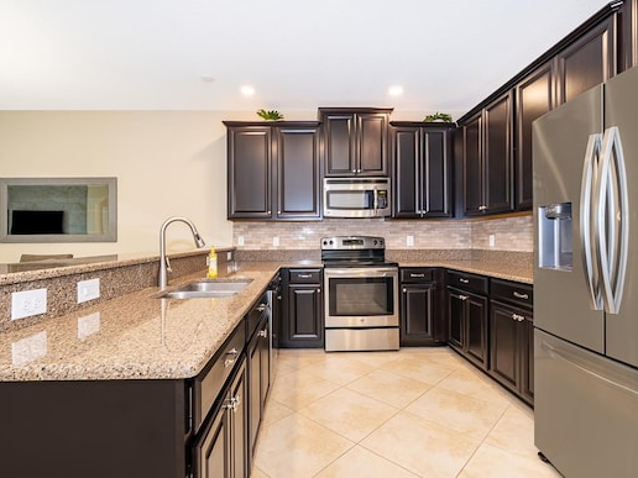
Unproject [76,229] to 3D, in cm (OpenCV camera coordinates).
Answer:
(-299, -12, 376)

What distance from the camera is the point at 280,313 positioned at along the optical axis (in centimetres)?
313

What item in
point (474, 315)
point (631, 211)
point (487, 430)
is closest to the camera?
point (631, 211)

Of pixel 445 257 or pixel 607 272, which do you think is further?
pixel 445 257

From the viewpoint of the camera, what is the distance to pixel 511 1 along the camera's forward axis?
211cm

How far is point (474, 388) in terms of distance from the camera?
2.44m

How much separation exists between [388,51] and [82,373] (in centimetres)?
290

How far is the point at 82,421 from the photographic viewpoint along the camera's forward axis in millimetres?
674

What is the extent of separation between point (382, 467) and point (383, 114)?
10.3 ft

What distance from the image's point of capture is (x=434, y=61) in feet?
9.17

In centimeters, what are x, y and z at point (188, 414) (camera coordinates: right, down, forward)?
(-30, 41, 72)

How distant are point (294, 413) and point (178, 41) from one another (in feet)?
9.50

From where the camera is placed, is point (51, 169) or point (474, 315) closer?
point (474, 315)

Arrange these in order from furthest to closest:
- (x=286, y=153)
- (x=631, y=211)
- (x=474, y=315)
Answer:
1. (x=286, y=153)
2. (x=474, y=315)
3. (x=631, y=211)

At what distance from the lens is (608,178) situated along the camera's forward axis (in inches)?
47.4

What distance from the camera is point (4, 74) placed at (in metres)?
2.92

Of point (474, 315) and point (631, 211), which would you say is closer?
point (631, 211)

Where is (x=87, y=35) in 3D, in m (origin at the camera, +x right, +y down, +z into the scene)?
(-1.79, -1.57, 2.35)

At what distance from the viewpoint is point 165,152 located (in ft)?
12.6

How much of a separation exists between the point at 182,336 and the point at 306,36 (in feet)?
7.82

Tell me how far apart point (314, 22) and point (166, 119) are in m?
2.45

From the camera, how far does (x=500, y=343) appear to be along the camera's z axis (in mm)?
2397

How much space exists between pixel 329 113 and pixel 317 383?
2689 mm
